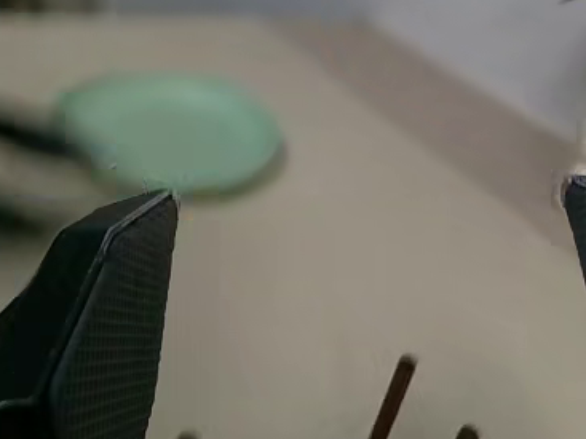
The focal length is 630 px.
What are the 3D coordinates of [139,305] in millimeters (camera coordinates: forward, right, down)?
(84, -20, 11)

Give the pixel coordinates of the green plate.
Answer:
[170,130]

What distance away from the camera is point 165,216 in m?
0.10

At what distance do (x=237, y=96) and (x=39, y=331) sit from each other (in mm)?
554

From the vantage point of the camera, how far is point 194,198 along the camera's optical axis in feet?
1.58

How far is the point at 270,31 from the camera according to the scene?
0.84 meters

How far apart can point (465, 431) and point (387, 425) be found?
4.6 cm

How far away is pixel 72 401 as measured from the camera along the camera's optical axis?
2.51 inches

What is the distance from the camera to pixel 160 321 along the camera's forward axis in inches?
3.71

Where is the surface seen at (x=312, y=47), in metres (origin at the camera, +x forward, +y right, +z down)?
(0.819, 0.026, -0.227)

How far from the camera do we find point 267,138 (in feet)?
1.84

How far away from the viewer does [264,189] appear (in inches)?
20.21

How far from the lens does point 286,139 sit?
0.59 meters
